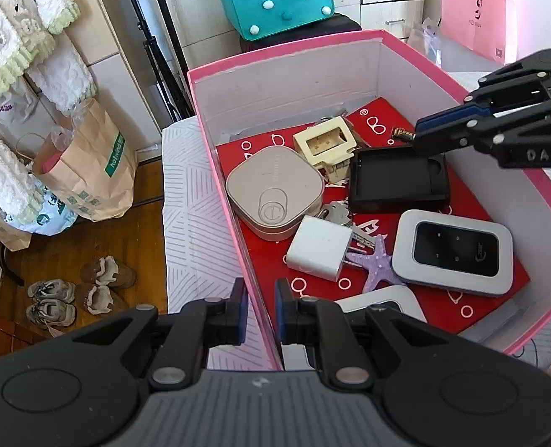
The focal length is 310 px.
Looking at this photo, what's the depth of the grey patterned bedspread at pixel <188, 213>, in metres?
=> Close to 0.301m.
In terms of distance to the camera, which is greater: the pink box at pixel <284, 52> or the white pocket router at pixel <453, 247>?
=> The farther one is the pink box.
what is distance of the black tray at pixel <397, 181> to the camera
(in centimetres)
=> It's about 25.7cm away.
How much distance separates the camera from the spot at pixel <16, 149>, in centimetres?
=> Approximately 93.6cm.
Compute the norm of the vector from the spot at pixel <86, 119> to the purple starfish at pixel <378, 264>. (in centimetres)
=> Around 94.7cm, point to point.
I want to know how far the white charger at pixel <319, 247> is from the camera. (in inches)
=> I'd say 9.3in.
